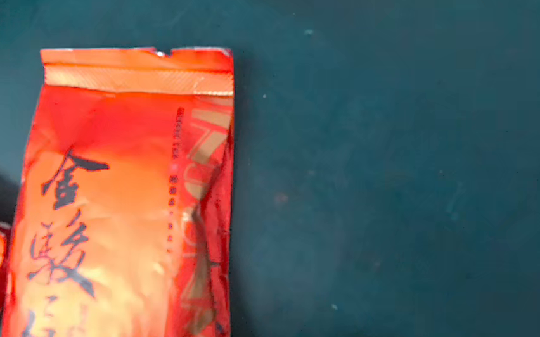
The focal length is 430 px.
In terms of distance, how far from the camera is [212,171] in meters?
0.11

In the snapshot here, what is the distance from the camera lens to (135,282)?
0.10 meters

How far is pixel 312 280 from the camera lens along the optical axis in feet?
0.40

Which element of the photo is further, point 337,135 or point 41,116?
point 337,135

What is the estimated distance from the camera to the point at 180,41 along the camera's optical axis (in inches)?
5.22

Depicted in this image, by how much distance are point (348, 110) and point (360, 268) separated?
4.2 centimetres

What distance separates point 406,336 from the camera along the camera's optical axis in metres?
0.12

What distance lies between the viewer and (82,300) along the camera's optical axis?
0.09m

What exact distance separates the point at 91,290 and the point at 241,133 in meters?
0.06

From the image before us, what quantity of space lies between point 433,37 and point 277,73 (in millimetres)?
47

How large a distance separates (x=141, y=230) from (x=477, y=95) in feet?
0.33

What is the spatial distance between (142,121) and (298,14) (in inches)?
2.39

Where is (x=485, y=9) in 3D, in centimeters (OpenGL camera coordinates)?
(6.1, 4.4, -14.2)

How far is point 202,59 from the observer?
0.384ft

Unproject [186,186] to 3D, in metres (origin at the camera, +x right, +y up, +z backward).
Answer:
(-0.021, -0.004, -0.104)

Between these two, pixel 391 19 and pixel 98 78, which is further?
pixel 391 19

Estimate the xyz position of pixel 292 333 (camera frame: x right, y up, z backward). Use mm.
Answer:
(5, -41, -120)

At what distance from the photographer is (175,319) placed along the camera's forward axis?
3.77 inches

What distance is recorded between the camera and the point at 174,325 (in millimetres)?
96

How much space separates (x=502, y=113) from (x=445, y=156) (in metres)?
0.02
